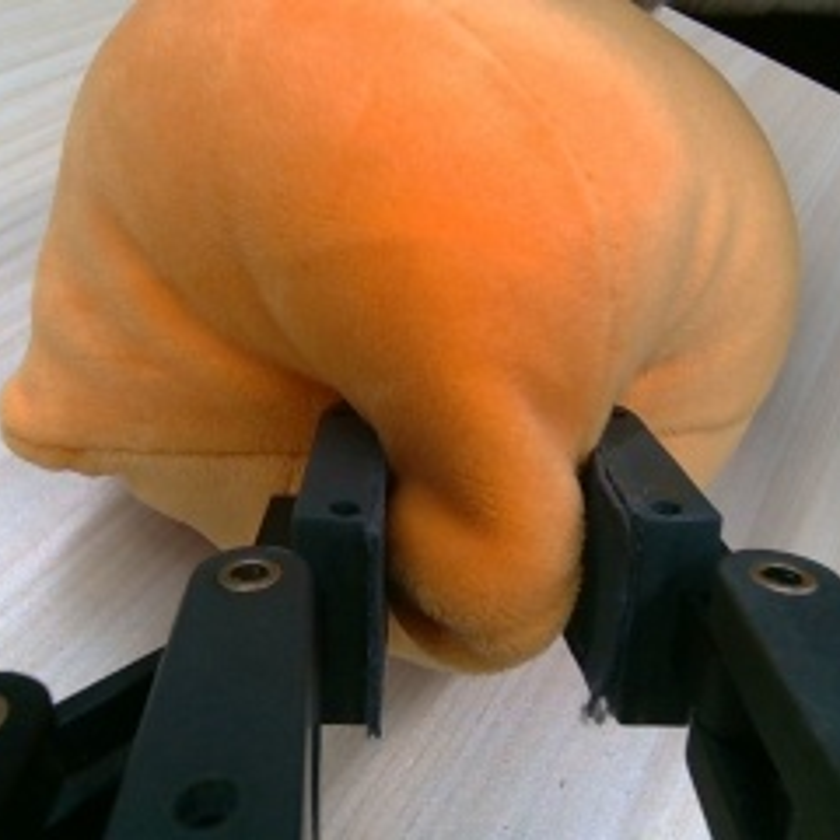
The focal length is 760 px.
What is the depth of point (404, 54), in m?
0.077
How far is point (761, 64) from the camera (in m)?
0.365
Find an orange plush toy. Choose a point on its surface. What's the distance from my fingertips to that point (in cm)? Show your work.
Where the fingertips would meet: at (474, 470), depth ≈ 11.4 cm
Orange plush toy: at (421, 208), depth ≈ 7.7 cm
Forward = object depth - fingertip depth = 7.7 - 11.4 = -3.7 cm
Right of the fingertips ≈ -0.8 cm
Down from the fingertips ≈ -2.9 cm
Distance = sqrt(forward^2 + right^2 + down^2) = sqrt((-3.7)^2 + (-0.8)^2 + (-2.9)^2) = 4.8 cm
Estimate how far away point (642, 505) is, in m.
0.078
